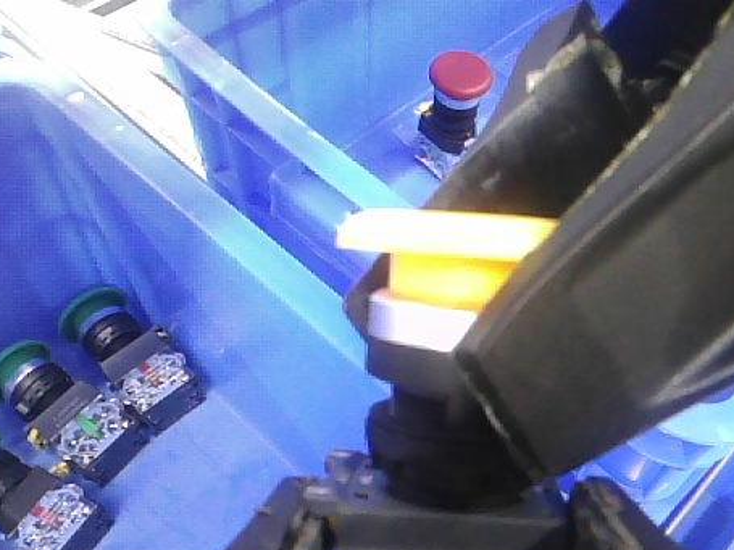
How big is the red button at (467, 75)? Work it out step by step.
Actual size: about 3.8 cm
Edges: (429, 75), (492, 75)
Apparent size = 492 - 429 = 63 px
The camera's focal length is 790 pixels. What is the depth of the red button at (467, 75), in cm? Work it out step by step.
Depth = focal length * actual size / apparent size = 790 * 3.8 / 63 = 47.7 cm
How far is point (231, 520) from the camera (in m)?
0.395
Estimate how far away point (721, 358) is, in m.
0.090
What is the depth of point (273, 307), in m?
0.289
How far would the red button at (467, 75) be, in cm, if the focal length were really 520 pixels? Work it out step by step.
Depth = focal length * actual size / apparent size = 520 * 3.8 / 63 = 31.4 cm
